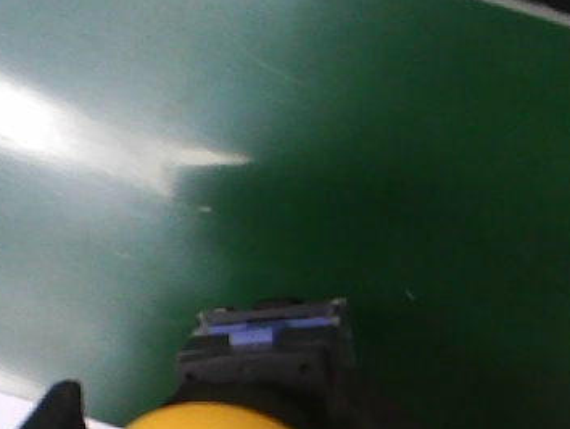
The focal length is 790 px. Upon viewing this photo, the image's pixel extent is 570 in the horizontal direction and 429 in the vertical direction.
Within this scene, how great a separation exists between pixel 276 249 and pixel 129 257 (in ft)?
0.137

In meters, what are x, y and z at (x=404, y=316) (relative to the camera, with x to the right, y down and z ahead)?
(0.033, 0.029, 0.227)

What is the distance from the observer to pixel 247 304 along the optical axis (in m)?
0.224

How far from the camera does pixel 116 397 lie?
0.731ft

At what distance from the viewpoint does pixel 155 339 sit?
0.731 feet

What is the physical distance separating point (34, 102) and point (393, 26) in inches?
4.02

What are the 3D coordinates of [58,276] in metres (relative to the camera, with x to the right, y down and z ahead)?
(-0.064, 0.018, 0.221)

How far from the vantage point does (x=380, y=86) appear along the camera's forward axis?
22.4 centimetres

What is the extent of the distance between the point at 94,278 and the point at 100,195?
0.023m

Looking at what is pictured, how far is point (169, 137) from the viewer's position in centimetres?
22.1

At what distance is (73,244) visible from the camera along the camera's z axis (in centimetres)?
22.0

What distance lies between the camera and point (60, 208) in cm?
22.0

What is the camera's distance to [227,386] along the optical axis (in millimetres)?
112

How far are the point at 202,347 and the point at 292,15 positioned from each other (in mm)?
128

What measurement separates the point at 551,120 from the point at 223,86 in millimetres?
91

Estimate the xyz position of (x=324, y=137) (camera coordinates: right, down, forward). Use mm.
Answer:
(11, -21, 224)

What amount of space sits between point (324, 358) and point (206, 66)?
12.8 cm

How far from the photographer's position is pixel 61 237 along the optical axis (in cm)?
22.0
